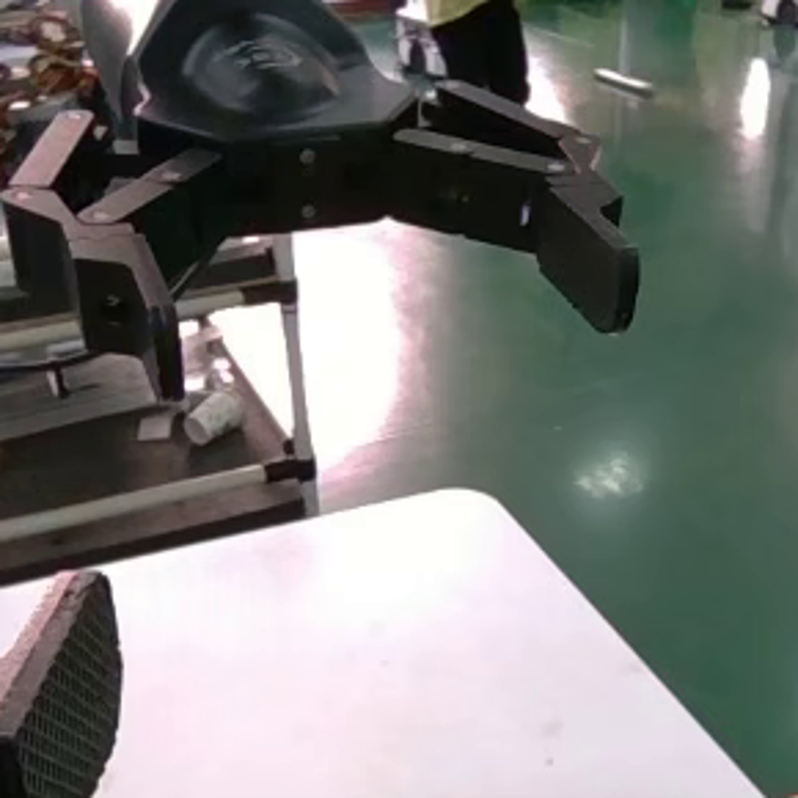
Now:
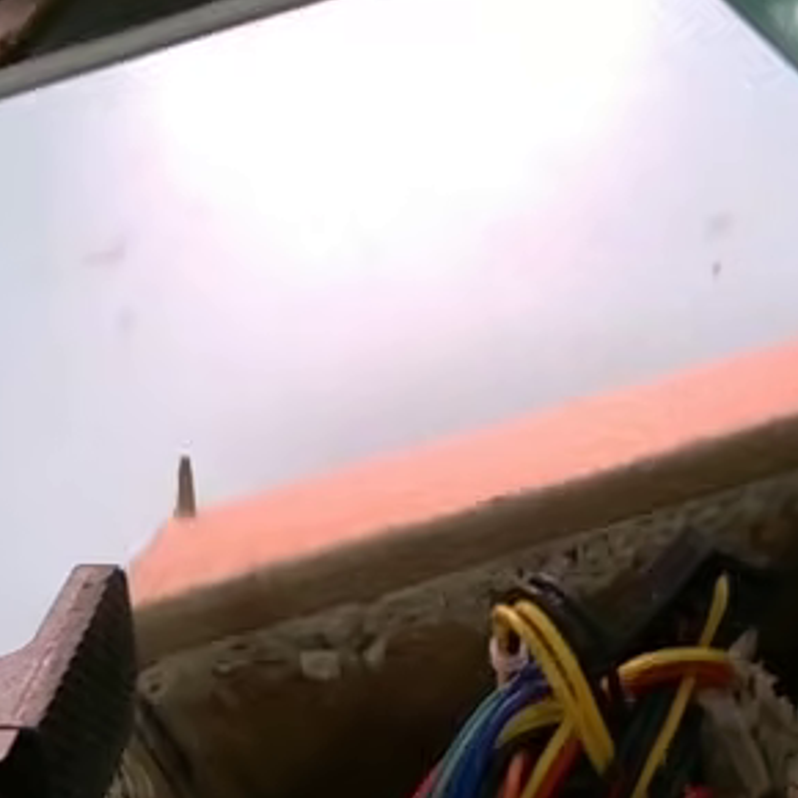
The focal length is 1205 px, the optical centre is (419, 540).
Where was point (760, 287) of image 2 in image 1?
[580, 776]
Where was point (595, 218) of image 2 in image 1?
[462, 718]
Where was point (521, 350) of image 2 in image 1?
out of view
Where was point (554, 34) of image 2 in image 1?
[427, 573]
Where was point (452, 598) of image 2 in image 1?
out of view
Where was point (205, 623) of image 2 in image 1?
out of view
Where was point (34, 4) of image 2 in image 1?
out of view
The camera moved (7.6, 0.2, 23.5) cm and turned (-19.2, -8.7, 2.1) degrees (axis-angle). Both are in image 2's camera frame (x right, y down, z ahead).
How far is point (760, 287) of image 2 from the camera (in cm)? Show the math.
In image 1: (580, 776)
Lens distortion: small
Corrected for the turn = (580, 776) rotated by (19.2, 8.7, -2.1) degrees = (772, 359)
Parallax in y = 359 - 287 = 72 px
Pixels from centre = 359 - 540 = -181 px
Depth = (focal length * move down - pixels from centre * move ahead) / parallax = (1205 * 0.2 - (-181) * 23.5) / 72 = (241 - (-4253.5)) / 72 = 4494.5 / 72 = 62.4 cm
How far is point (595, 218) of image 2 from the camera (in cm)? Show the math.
In image 1: (462, 718)
Lens distortion: small
Corrected for the turn = (462, 718) rotated by (19.2, 8.7, -2.1) degrees = (649, 304)
Parallax in y = 304 - 218 = 86 px
Pixels from centre = 304 - 540 = -236 px
Depth = (focal length * move down - pixels from centre * move ahead) / parallax = (1205 * 0.2 - (-236) * 23.5) / 86 = (241 - (-5546)) / 86 = 5787 / 86 = 67.3 cm
